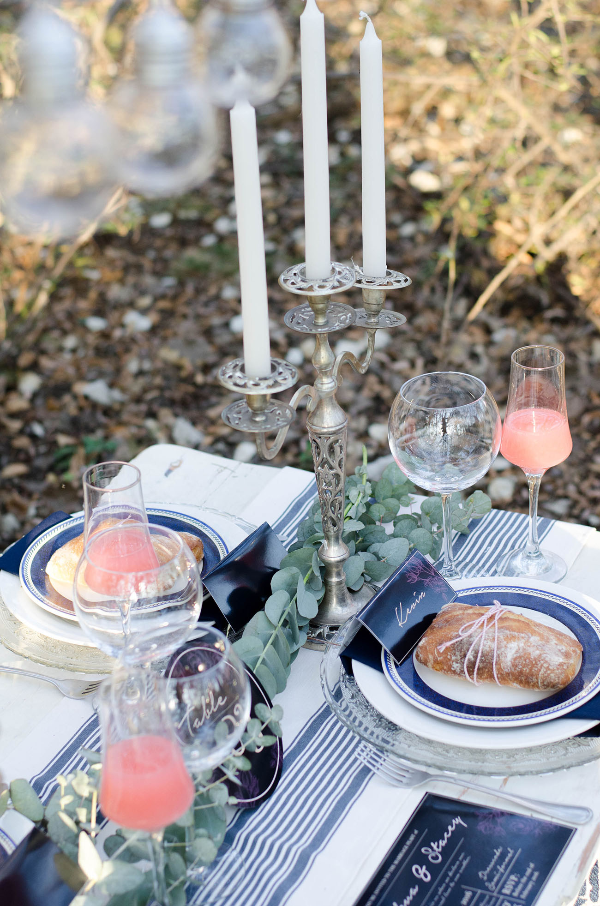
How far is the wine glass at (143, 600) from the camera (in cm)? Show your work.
Edge pixels: (137, 522), (137, 662)
Real size ~ 14.9 cm
Size in the image = 662 - 522 = 140 px
Focal length ~ 880 px
Distance from the camera = focal length * real size / size in the image = 880 * 14.9 / 140 = 93.7 cm
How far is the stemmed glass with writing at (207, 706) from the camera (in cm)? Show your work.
Edge pixels: (190, 632), (227, 757)
Real size ~ 11.3 cm
Size in the image = sqrt((227 - 190)**2 + (757 - 632)**2) = 130 px
Distance from the camera = focal length * real size / size in the image = 880 * 11.3 / 130 = 76.5 cm
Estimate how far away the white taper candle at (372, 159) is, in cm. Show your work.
Edge pixels: (372, 23), (373, 276)
Real size ~ 30.2 cm
Size in the image = sqrt((373 - 372)**2 + (276 - 23)**2) = 253 px
Distance from the camera = focal length * real size / size in the image = 880 * 30.2 / 253 = 105.0 cm
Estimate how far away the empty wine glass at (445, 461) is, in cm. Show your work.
Edge pixels: (447, 371), (447, 579)
Real size ~ 26.6 cm
Size in the image = 579 - 371 = 208 px
Distance from the camera = focal length * real size / size in the image = 880 * 26.6 / 208 = 112.5 cm
